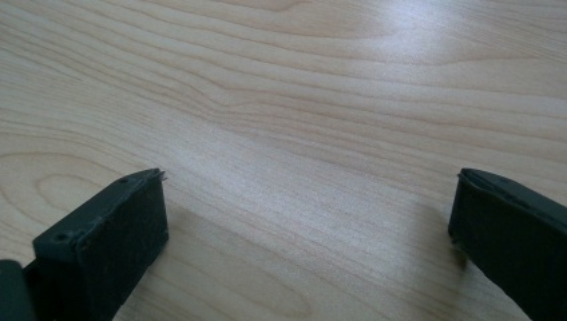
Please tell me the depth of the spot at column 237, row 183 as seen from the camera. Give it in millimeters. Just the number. 103
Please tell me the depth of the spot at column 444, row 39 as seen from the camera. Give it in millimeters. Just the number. 134
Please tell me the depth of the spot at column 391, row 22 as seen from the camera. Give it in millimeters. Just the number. 140
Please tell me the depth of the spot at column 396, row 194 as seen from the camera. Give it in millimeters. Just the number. 100
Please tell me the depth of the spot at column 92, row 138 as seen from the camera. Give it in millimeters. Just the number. 112
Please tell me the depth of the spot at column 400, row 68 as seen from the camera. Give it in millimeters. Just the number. 126
